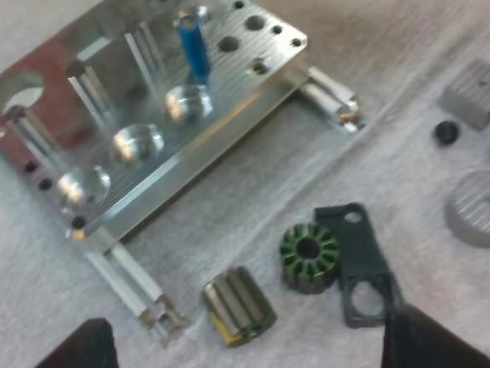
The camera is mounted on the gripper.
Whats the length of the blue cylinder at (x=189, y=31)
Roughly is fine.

approximately 2in

